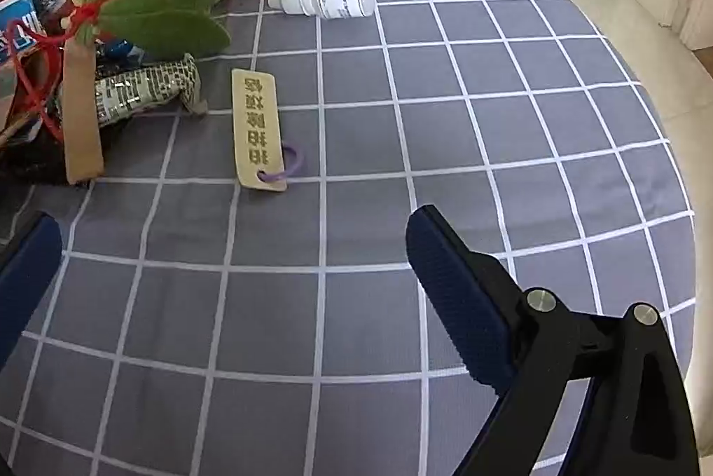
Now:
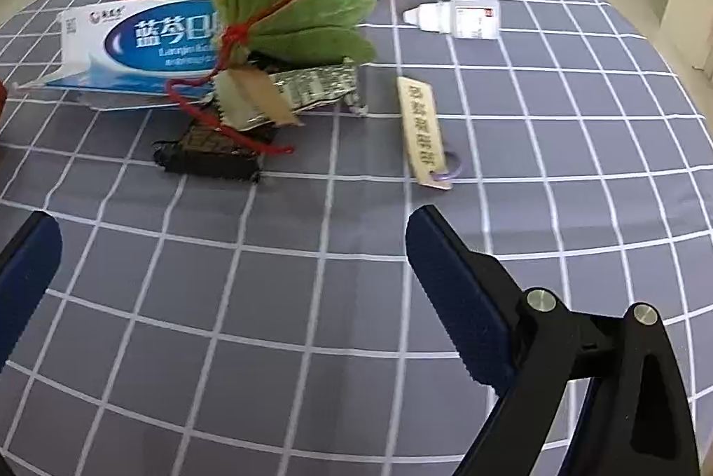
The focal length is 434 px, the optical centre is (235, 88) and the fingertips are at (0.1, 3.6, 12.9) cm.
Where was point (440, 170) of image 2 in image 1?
[274, 168]
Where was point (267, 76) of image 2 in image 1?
[96, 79]
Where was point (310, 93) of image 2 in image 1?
[136, 96]
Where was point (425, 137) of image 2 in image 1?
[259, 133]
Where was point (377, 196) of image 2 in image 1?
[202, 200]
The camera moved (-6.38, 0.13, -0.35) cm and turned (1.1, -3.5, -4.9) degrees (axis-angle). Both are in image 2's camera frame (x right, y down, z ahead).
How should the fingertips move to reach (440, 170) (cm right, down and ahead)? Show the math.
Match in image 1: (274, 168)
Lens distortion: too large to triangulate
Depth ≈ 16.5 cm
Right of the camera ≈ 8.6 cm
Down from the camera ≈ 3.4 cm
From the fingertips = (right, down, depth) - fingertips = (8.6, 3.4, 16.5) - (0.1, 3.6, 12.9) = (8.5, -0.2, 3.6) cm
Is that point where the fingertips would close? no
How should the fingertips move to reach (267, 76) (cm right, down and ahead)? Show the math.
Match in image 1: (96, 79)
Lens distortion: small
Without the rotation = (96, 79) rotated by (-1.1, 3.5, 4.9) degrees = (126, 77)
Parallax in x = 126 - 267 = -141 px
Pixels from centre = 126 - 235 = -109 px
Depth = (focal length · move right - pixels from centre · move ahead) / parallax = (434 · (-6.38) - (-109) · (-0.35)) / (-141) = (-2768.92 - 38.15) / (-141) = -2807.07 / (-141) = 19.9 cm
Right of the camera = (x - centre x) · depth / focal length = (267 - 235) · 19.9 / 434 = 1.5 cm
Down from the camera = (y - centre y) · depth / focal length = (76 - 88) · 19.9 / 434 = -0.6 cm
From the fingertips = (right, down, depth) - fingertips = (1.5, -0.6, 19.9) - (0.1, 3.6, 12.9) = (1.4, -4.2, 7.0) cm
Is that point where the fingertips would close? no
